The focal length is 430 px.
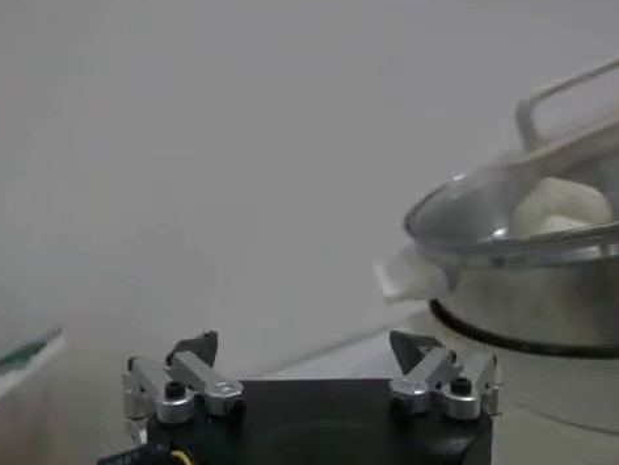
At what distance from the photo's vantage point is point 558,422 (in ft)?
0.920

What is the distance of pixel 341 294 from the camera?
69.4cm

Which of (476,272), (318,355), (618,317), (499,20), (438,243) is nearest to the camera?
(618,317)

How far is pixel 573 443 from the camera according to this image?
0.897 feet

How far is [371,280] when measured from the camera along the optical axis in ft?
2.262

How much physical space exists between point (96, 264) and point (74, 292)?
0.065 m

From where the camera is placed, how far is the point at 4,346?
2.353 feet

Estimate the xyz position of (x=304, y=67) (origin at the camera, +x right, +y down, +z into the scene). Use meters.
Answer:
(-0.008, -0.240, 0.632)

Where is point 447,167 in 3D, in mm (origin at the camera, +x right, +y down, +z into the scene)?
(204, -96, 654)

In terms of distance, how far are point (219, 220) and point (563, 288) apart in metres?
0.523

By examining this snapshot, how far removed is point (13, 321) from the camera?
0.710 m

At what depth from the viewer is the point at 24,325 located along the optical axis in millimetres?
711

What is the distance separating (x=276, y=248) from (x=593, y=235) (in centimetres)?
50.4

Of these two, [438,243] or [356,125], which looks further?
[356,125]

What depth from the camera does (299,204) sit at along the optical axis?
0.668m

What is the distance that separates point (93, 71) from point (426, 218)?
0.549 meters

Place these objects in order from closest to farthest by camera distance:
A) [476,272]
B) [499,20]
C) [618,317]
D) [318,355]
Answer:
[618,317] < [476,272] < [499,20] < [318,355]

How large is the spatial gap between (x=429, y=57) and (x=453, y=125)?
102 millimetres

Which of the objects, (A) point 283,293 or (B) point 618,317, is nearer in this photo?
(B) point 618,317

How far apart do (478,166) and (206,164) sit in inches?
16.03

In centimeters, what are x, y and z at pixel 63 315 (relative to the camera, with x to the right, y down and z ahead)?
(-42.2, 14.2, 70.7)

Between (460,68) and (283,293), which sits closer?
(460,68)

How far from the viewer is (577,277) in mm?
226
